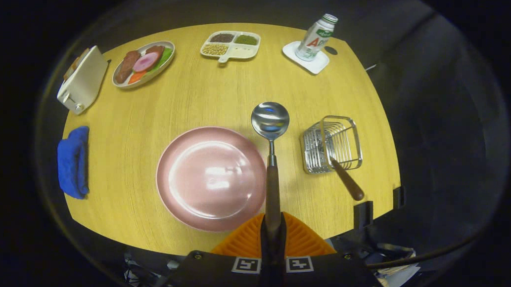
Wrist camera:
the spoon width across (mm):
42
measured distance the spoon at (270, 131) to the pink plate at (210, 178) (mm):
175
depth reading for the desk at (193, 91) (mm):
302
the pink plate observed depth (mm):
265
